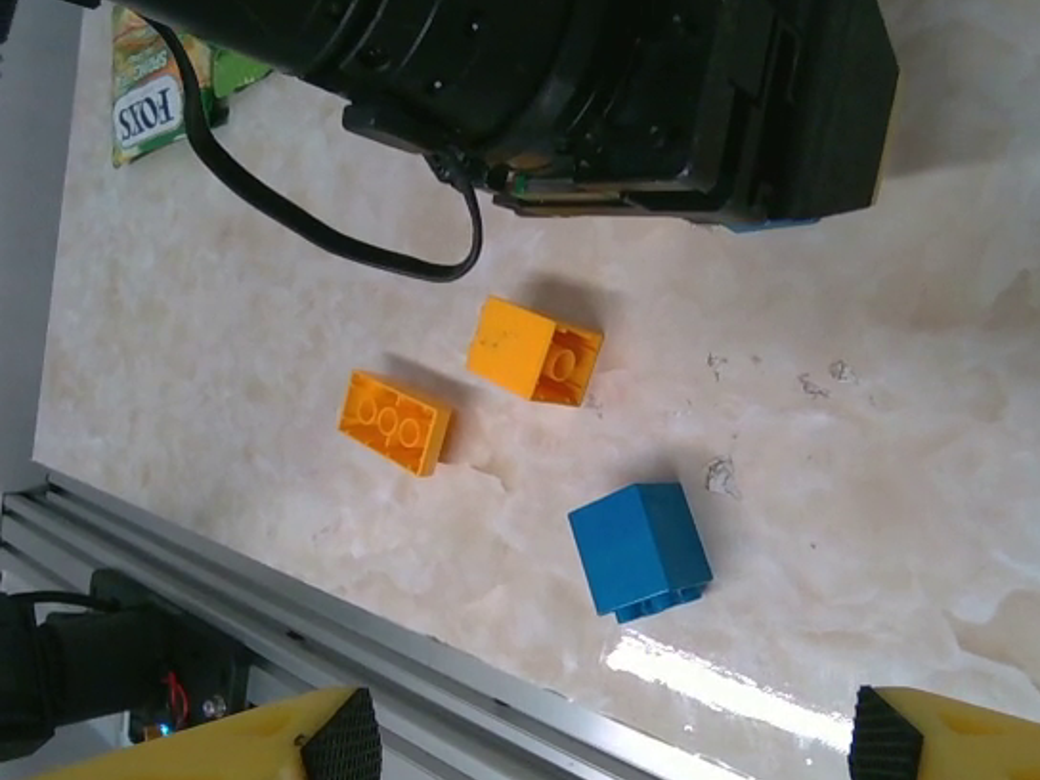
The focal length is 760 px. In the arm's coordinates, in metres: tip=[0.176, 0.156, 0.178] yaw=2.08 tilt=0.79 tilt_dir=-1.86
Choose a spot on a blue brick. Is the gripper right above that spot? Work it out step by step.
Blue brick: at (639, 541)
Spot straight below the gripper: (930, 589)
Error right in the image ≈ -0.085 m
Error up in the image ≈ 0.014 m
Image right, in the arm's axes = (cos(yaw), sin(yaw)) = (cos(2.08), sin(2.08)) = (-0.487, 0.873)
Image up, in the arm's axes = (-sin(yaw), cos(yaw)) = (-0.873, -0.487)
Move = error right × image right + error up × image up = -0.085 × (-0.487, 0.873) + 0.014 × (-0.873, -0.487) = (0.029, -0.081) m
Target = tip + move = (0.176, 0.156) + (0.029, -0.081) = (0.205, 0.075) m
Length of the move = √(0.029² + (-0.081)²) = 0.086 m
Lined up (within 0.02 m)? 0.086 ≥ 0.02, so no
